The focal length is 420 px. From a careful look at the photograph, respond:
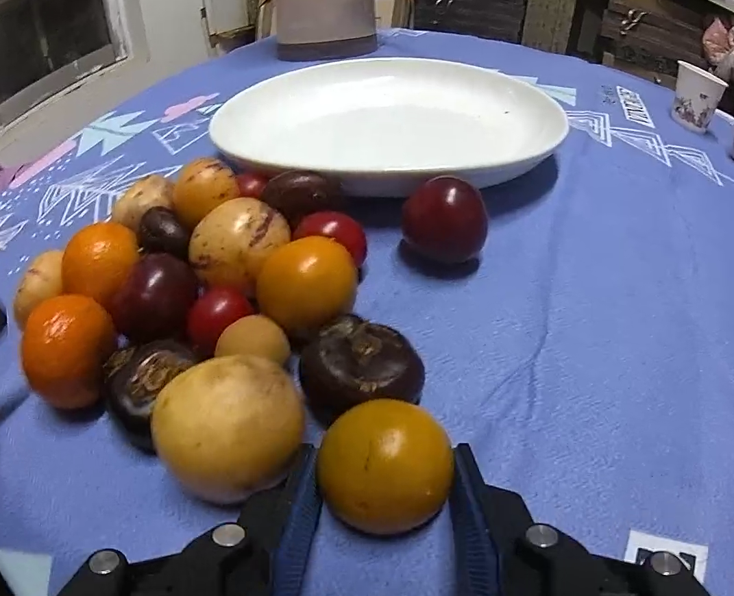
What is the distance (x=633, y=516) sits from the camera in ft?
0.34

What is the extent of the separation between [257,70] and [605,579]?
0.65 meters

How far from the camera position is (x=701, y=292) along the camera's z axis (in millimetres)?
181

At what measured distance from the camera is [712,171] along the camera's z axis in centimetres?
30.2

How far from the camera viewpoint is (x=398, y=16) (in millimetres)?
1262

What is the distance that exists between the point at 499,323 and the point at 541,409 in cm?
4.3

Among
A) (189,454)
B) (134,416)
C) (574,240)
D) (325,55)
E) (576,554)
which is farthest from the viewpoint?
(325,55)

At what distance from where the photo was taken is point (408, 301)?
182 millimetres

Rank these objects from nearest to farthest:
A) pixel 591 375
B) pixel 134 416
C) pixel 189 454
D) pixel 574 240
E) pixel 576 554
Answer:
pixel 576 554 < pixel 189 454 < pixel 134 416 < pixel 591 375 < pixel 574 240

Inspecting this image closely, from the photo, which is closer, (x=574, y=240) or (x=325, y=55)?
(x=574, y=240)

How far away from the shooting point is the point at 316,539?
10.9 cm

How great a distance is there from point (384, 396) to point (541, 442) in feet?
0.19

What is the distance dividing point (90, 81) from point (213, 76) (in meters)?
0.97

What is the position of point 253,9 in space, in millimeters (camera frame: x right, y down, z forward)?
(-483, -1244, 1444)

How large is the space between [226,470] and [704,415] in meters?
0.18

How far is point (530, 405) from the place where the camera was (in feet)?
0.46

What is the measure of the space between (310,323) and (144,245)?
0.10m

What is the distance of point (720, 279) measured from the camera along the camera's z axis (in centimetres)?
18.8

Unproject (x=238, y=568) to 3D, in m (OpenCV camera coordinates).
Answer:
(-0.025, 0.049, 0.064)

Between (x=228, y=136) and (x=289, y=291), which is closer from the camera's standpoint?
(x=289, y=291)

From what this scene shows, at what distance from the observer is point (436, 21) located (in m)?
1.29

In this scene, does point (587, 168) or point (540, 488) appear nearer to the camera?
point (540, 488)

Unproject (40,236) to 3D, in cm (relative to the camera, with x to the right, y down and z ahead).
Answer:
(-25.9, -5.9, 26.0)
